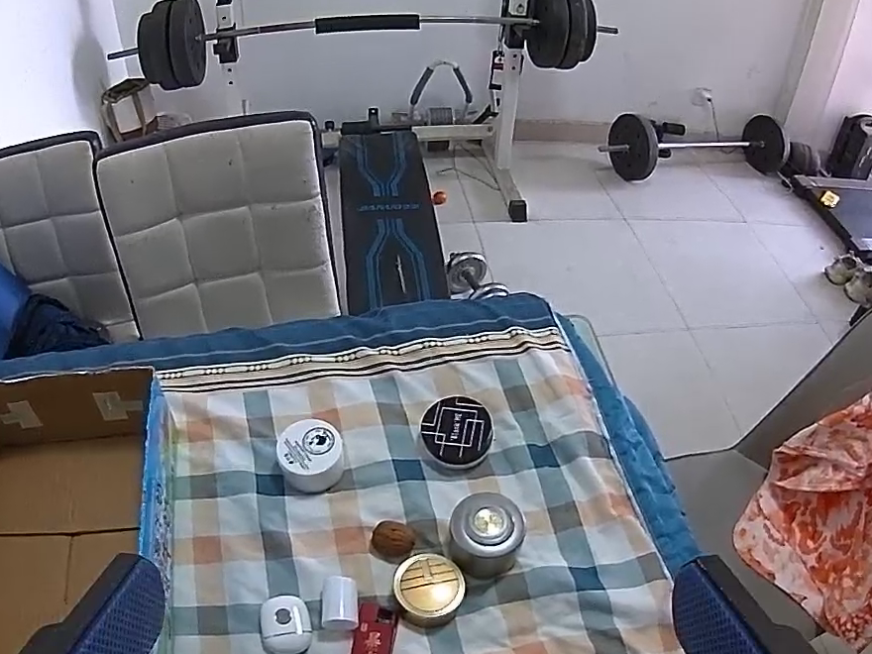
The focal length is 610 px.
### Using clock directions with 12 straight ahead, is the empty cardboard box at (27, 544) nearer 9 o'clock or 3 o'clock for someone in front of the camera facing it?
3 o'clock

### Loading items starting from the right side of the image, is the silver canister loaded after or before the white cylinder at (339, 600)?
before

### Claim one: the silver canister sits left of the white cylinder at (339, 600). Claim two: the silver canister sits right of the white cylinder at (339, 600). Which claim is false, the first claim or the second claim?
the first claim

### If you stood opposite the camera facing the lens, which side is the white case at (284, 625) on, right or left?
right

